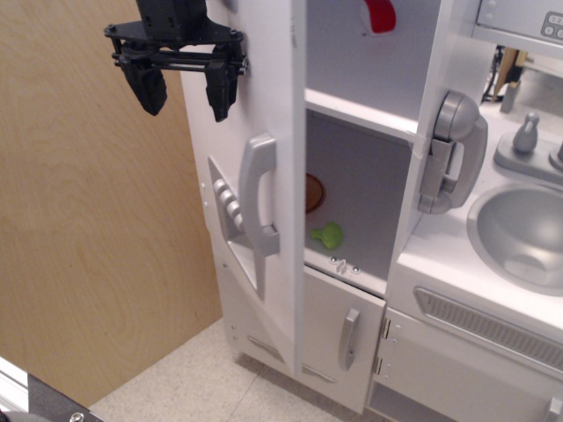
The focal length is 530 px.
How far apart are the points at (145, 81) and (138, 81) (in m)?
0.006
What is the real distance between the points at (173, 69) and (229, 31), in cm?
5.2
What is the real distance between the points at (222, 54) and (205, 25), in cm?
2.6
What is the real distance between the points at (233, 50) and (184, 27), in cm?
3.5
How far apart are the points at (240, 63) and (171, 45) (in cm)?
4.8
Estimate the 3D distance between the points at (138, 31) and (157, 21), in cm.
2.9
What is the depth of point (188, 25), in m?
0.360
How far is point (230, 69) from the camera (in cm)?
37.3
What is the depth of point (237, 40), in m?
0.355
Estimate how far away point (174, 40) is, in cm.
35.8
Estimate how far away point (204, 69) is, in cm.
36.7
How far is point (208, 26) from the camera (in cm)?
36.9
